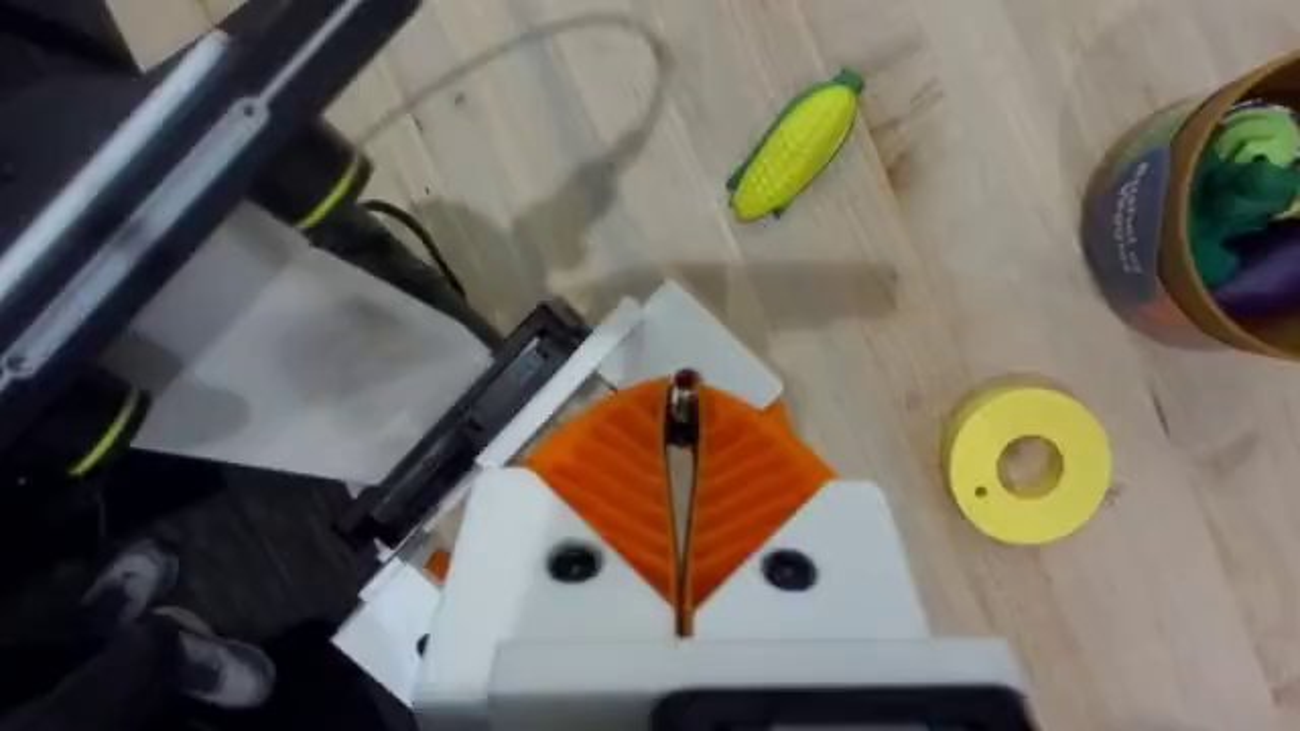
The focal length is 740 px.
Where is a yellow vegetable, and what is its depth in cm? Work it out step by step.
Location: (799, 141)
Endpoints: (741, 220), (854, 73)
Size in the image = √((854 − 741)² + (220 − 73)²) = 185 px
Physical size ≈ 9.3 cm
Depth = focal length × physical size ÷ size in the image = 740 × 9.3 ÷ 185 = 37.2 cm
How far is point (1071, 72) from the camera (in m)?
0.40
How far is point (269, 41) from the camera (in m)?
0.12
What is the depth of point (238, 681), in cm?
108.0
